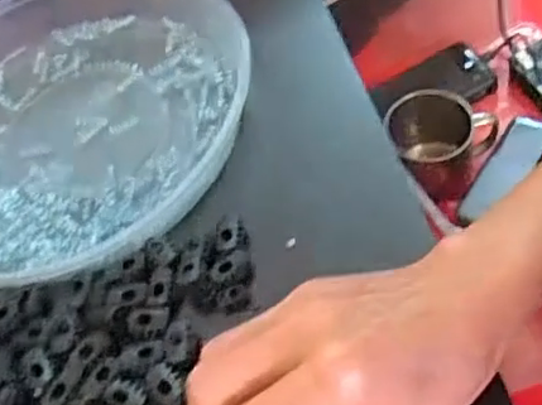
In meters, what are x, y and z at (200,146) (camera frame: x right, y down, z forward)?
(-0.042, -0.034, 0.460)

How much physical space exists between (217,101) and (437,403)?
25.6 centimetres

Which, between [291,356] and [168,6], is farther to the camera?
[168,6]

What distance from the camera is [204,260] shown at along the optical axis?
413mm

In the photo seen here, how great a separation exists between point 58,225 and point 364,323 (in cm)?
23.6

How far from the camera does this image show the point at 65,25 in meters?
0.553

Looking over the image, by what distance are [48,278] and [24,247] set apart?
0.040 metres

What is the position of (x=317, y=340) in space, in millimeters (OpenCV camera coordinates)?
(17, 48, 272)

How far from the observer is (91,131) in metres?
0.493

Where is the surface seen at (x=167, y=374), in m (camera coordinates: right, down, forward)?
(-0.049, 0.082, 0.385)

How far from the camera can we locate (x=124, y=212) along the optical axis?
44.5cm

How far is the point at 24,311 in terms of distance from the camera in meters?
0.418

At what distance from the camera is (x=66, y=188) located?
468 millimetres

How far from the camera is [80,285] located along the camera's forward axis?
0.421 meters

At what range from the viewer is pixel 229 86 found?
480mm

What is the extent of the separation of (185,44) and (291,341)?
0.953 feet

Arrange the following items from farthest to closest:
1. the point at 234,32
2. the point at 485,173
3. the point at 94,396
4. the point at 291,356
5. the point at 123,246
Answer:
1. the point at 485,173
2. the point at 234,32
3. the point at 123,246
4. the point at 94,396
5. the point at 291,356

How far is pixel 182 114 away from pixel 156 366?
16.3 centimetres

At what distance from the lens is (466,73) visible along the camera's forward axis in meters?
0.806

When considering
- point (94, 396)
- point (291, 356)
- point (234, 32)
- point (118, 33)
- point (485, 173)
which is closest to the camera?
point (291, 356)

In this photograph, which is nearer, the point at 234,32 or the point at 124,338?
the point at 124,338

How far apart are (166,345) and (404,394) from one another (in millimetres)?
156
